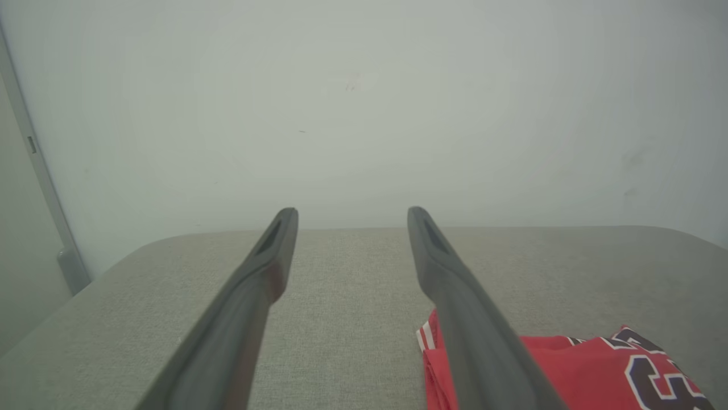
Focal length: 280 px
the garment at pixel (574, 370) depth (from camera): 21.6 cm
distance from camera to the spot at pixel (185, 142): 61.5 cm
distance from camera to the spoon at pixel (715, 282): not visible
